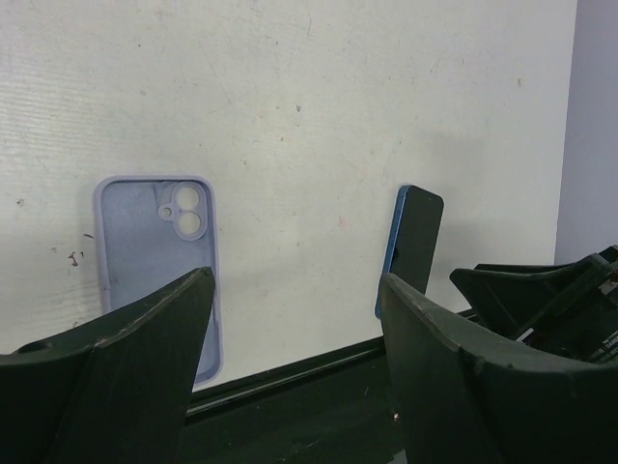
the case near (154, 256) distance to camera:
257mm
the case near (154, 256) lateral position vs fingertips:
99mm to the left
